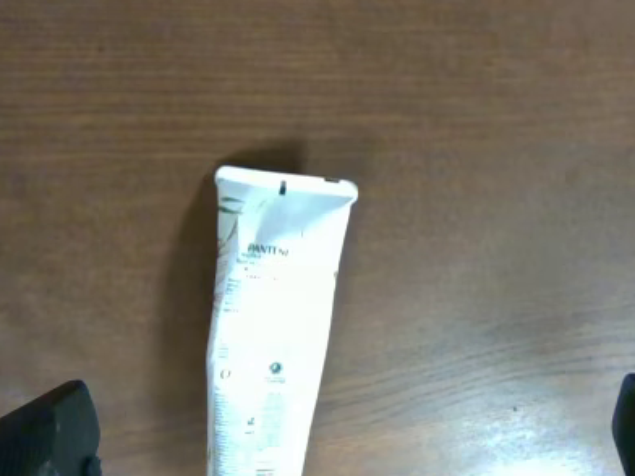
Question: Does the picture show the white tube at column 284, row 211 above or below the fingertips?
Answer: Above.

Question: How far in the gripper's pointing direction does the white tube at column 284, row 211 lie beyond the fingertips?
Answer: 6.8 inches.

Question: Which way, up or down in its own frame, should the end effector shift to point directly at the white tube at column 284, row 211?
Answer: Down.

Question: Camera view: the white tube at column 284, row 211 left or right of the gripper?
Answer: Left.

